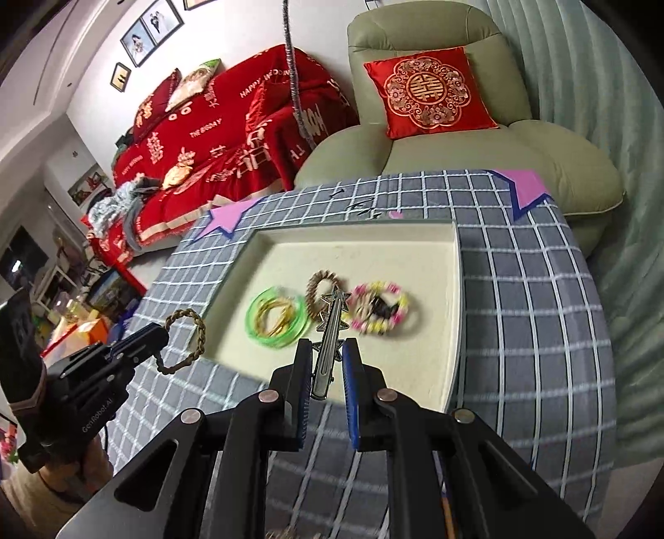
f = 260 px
What distance separates the spot at pixel (452, 107) from the camera? Use centimetres.
=> Depth: 62.7 cm.
What's the distance between the spot at pixel (247, 207) and the spot at pixel (452, 107)? Use centimetres.
=> 74.2 cm
what's the real distance the spot at pixel (207, 360) to the spot at pixel (462, 95)
Use centimetres.
=> Somewhere around 101.6 cm.
